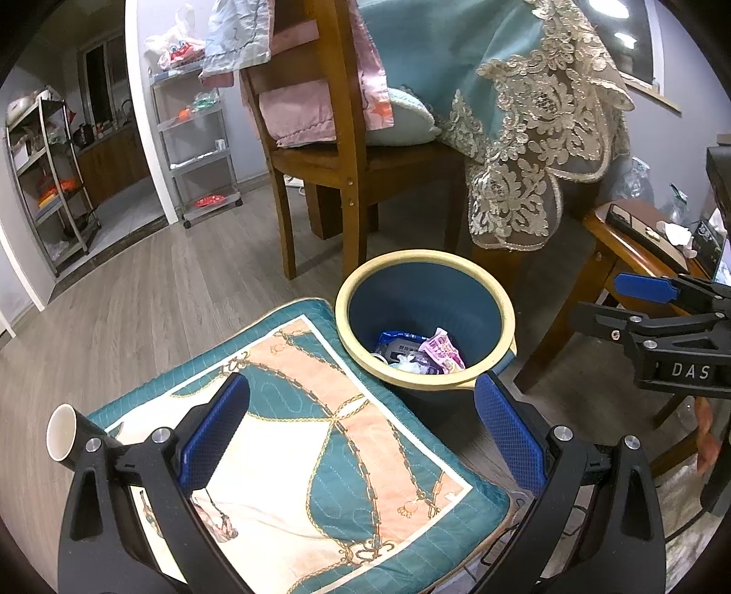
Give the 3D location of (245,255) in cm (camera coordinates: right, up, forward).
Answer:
(-44.5, 16.8, 99.6)

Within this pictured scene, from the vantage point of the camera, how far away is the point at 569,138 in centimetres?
24.8

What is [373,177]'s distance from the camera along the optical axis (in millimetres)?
454

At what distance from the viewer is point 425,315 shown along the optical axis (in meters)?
0.558

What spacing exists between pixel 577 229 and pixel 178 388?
1.614 m

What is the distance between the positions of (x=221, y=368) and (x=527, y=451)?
0.392m

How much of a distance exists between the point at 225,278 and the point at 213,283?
0.167 feet

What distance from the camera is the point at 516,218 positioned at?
0.379m

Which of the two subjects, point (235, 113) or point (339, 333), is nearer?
point (339, 333)

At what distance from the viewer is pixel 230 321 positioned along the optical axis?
75.2 cm

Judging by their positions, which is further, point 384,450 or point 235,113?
point 235,113

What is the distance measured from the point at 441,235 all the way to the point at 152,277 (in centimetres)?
120.5

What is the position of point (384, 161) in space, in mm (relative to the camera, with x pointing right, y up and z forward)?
(40, 243, 453)

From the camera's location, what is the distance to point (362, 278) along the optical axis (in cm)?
44.8

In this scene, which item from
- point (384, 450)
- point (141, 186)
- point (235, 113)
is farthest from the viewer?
point (141, 186)

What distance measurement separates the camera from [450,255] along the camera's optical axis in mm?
472

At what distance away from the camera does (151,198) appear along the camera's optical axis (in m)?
1.792

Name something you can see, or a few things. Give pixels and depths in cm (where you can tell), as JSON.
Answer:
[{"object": "cushion", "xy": [347, 498], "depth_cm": 23.9}, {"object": "paper cup", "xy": [62, 432]}]
